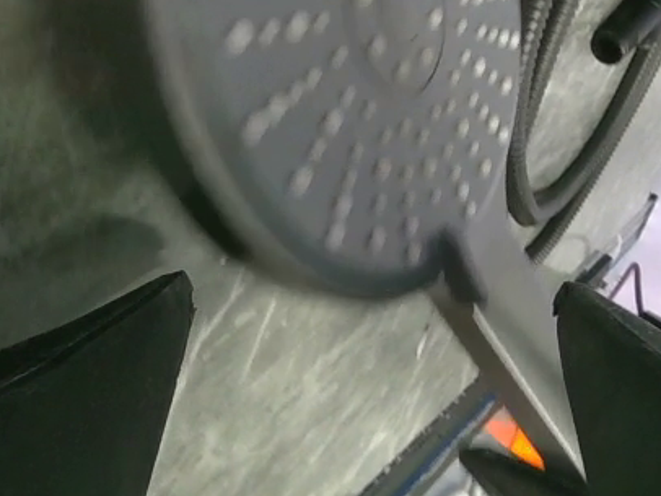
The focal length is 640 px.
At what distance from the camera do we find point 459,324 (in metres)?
0.160

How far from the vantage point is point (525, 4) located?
0.753ft

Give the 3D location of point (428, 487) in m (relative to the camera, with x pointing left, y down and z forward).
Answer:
(-0.085, 0.205, 0.550)

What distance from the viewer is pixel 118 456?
0.384 feet

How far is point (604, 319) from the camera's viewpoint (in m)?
0.114

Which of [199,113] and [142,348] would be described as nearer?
[199,113]

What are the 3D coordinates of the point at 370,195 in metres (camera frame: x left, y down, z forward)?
(-0.008, -0.010, 0.125)

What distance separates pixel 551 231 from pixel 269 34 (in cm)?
37.8

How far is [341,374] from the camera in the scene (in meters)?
0.291

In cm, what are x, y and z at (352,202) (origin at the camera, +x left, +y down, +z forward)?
(-0.4, -0.9, 12.1)

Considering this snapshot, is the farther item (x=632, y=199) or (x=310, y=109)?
(x=632, y=199)

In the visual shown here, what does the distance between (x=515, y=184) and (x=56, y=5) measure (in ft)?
0.711

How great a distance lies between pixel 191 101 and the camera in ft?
0.309

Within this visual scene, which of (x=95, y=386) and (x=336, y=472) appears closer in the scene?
(x=95, y=386)

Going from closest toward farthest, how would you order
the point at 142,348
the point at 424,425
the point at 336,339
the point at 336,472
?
1. the point at 142,348
2. the point at 336,339
3. the point at 336,472
4. the point at 424,425

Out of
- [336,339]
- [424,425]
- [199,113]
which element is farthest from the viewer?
[424,425]

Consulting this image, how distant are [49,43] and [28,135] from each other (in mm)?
18

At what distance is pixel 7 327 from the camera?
14.0 cm

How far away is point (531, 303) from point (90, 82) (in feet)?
0.388

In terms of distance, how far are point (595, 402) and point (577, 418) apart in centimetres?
1.5

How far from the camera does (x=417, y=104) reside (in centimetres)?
13.0

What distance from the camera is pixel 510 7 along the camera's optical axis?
145mm
